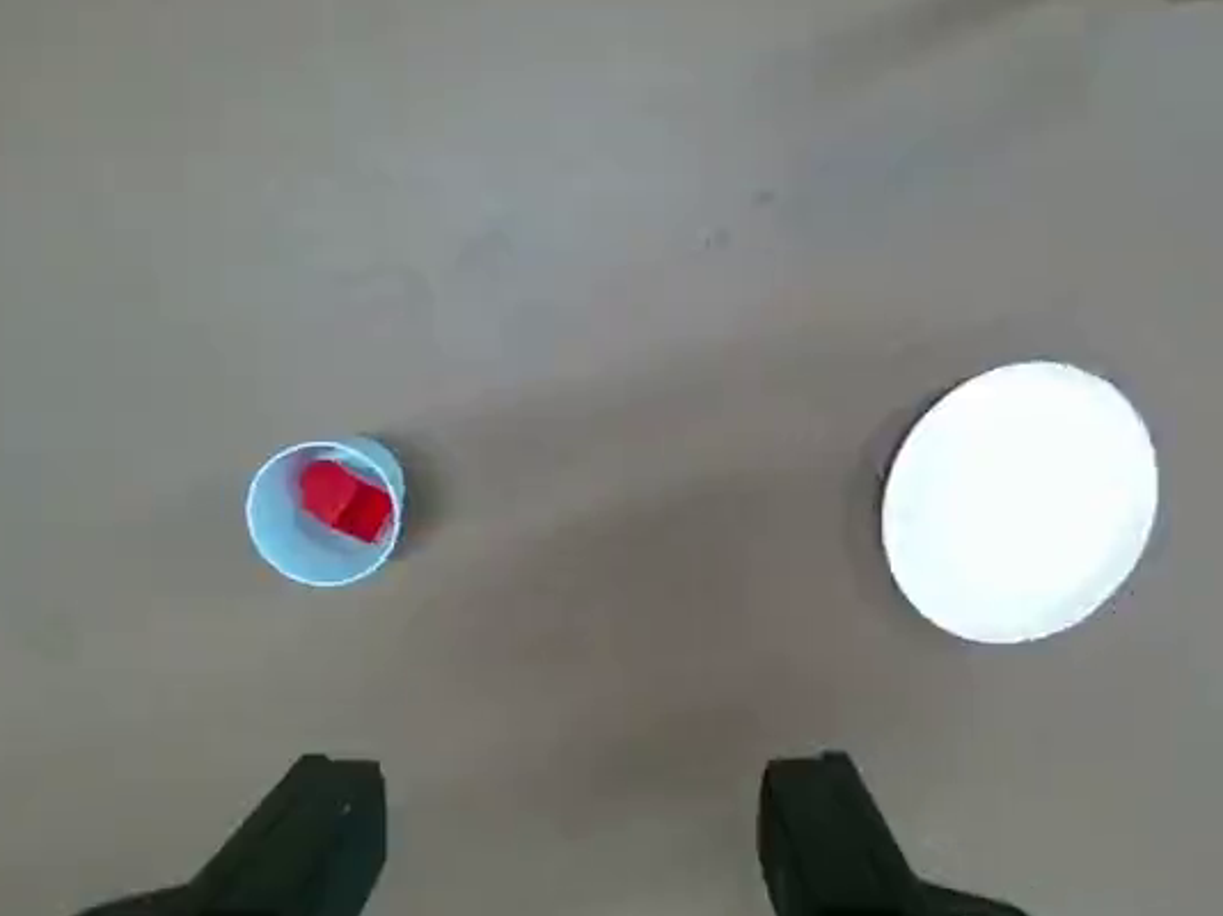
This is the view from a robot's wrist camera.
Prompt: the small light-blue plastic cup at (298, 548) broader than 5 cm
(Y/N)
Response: Y

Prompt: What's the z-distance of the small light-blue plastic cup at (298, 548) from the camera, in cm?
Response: About 47.8 cm

